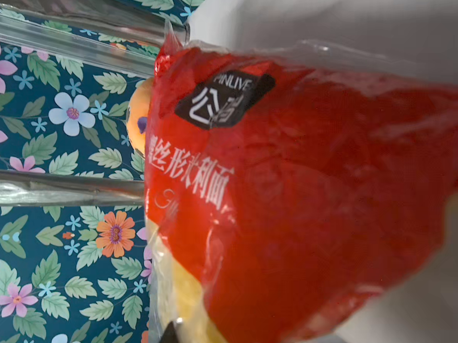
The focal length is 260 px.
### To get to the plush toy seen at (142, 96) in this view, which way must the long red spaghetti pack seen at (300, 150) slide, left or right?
left

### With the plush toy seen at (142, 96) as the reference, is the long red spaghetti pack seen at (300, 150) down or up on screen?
down

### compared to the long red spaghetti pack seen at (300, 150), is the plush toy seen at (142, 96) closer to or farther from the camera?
farther

